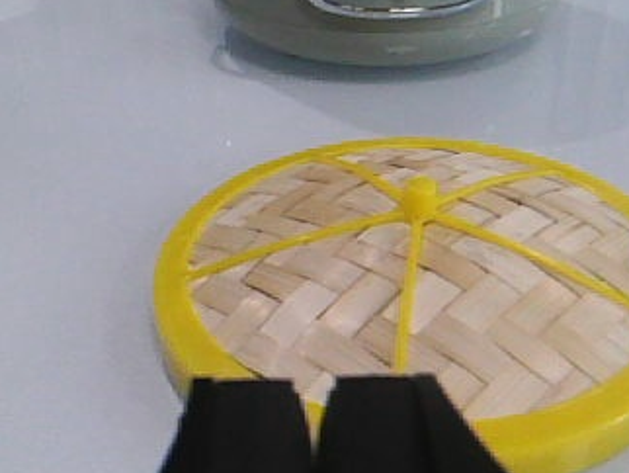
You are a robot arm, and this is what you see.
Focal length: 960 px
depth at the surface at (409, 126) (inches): 21.7
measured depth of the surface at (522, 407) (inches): 12.8
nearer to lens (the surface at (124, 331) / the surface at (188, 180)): surface at (124, 331)
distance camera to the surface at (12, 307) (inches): 16.2
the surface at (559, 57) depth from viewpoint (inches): 24.9
